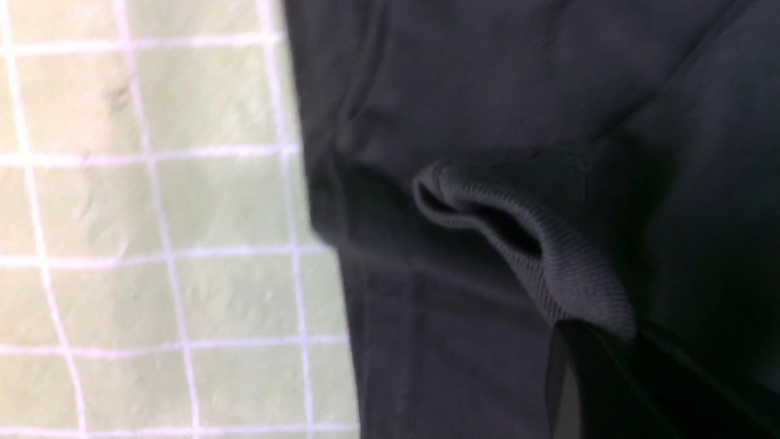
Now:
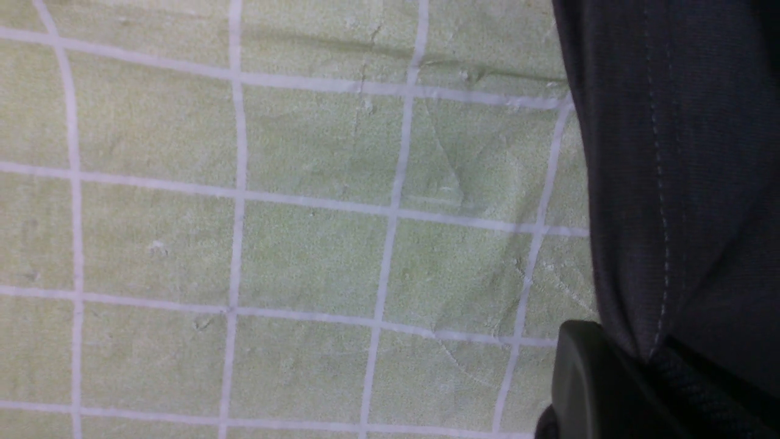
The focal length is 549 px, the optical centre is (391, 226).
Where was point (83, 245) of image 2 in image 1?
out of view
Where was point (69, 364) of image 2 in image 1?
out of view
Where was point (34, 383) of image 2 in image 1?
out of view
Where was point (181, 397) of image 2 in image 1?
out of view
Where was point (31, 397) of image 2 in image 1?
out of view
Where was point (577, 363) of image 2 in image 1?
on the gripper
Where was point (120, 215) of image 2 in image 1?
out of view
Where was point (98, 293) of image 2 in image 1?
out of view
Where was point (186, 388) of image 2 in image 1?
out of view
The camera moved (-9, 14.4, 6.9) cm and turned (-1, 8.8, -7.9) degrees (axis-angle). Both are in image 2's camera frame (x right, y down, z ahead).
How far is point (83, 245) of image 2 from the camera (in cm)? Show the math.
Match in image 1: out of view, so can't triangulate
Estimated depth ≈ 17.0 cm
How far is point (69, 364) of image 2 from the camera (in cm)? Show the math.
Match in image 1: out of view, so can't triangulate
Estimated depth ≈ 18.0 cm
